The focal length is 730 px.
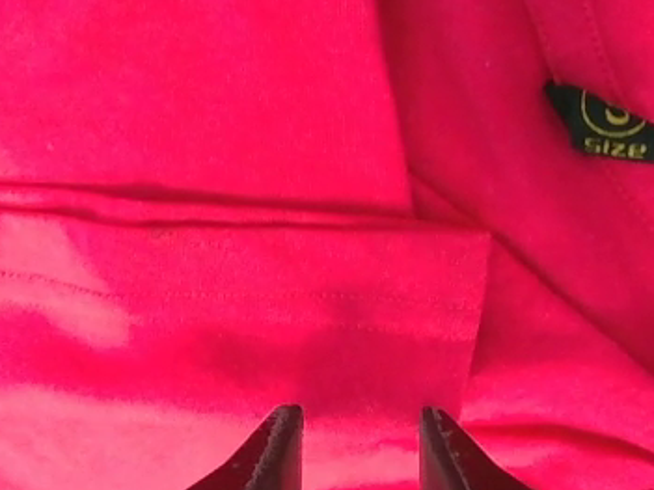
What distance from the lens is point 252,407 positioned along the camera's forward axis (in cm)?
16.6

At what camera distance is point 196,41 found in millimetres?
140

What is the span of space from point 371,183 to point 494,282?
33 mm

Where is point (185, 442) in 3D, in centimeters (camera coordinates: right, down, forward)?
(-3.6, 5.0, 18.1)

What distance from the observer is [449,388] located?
0.508 ft

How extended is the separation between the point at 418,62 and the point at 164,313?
7.6 centimetres

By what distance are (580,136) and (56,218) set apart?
0.350 ft

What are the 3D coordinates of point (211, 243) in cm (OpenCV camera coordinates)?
(-2.4, 0.0, 15.4)

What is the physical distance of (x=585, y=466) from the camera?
0.510 ft

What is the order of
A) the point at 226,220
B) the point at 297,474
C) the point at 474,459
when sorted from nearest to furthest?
1. the point at 474,459
2. the point at 297,474
3. the point at 226,220

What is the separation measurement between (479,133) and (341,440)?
76mm

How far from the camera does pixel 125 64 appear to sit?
0.471 feet

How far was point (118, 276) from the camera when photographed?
0.526 ft

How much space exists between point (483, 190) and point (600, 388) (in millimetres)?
49

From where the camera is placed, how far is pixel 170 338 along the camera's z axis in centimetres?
16.5

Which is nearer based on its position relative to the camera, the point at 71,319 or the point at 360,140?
the point at 360,140

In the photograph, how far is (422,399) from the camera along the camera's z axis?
157 millimetres

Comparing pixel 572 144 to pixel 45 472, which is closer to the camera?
pixel 572 144

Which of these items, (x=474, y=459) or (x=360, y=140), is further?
(x=360, y=140)

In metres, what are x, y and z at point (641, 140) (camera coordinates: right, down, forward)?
(0.057, -0.019, 0.131)

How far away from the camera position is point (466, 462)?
10.9cm

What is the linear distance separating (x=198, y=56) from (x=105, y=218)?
4.1cm

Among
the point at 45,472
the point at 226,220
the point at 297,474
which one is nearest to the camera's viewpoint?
the point at 297,474
